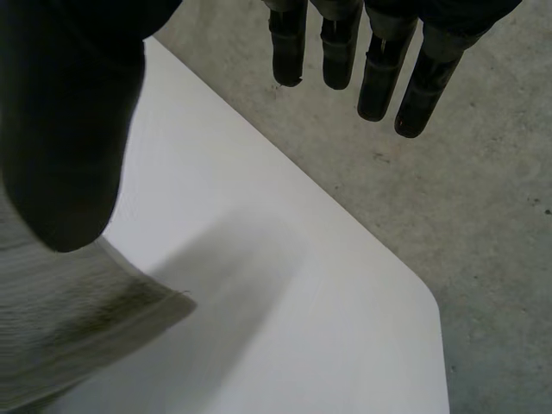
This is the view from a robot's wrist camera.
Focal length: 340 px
Operator: distance from the point at (521, 303) to the point at (216, 299)?
A: 52.7cm B: 15.2cm C: 28.3cm
Robot: A
Operator: distance from camera to the point at (475, 376)?
A: 20.8cm B: 62.3cm C: 12.0cm D: 36.0cm
Robot: B
Operator: The point at (475, 376) is how far from the point at (479, 309)?
A: 14.8cm B: 22.9cm
Robot: A
Operator: Under 23cm from the camera, the point at (480, 175)?
A: No B: Yes
Robot: A
Operator: Please verify whether the lens is less than 100cm from the point at (521, 303).
A: No B: Yes
Robot: B
Operator: Checking: how far is the point at (362, 210) from the point at (480, 175)?
A: 9.8cm B: 18.6cm C: 5.1cm
Robot: B
